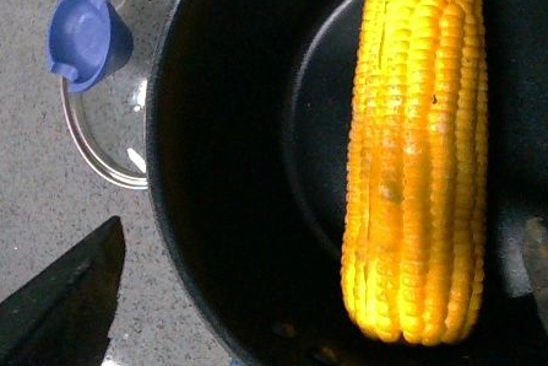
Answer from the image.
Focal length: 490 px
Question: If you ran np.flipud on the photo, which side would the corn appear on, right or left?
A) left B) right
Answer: B) right

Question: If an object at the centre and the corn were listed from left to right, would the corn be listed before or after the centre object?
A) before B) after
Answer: B) after

